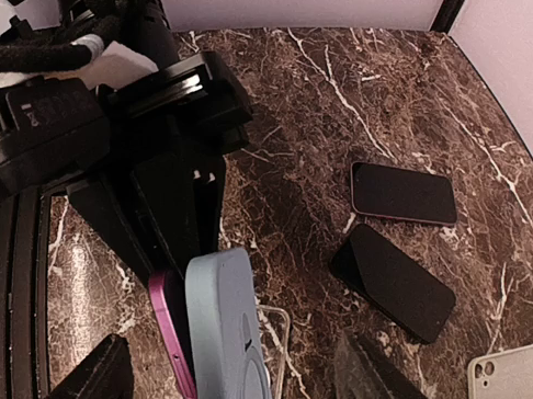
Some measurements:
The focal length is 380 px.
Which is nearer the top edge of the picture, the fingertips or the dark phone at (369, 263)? the dark phone at (369, 263)
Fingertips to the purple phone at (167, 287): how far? 49 mm
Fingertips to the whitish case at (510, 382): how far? 416 mm
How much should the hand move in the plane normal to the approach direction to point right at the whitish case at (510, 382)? 311 mm right, 260 mm down
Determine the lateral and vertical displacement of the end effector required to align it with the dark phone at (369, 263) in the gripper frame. 142 mm right, 167 mm down
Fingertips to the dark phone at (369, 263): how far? 315 mm
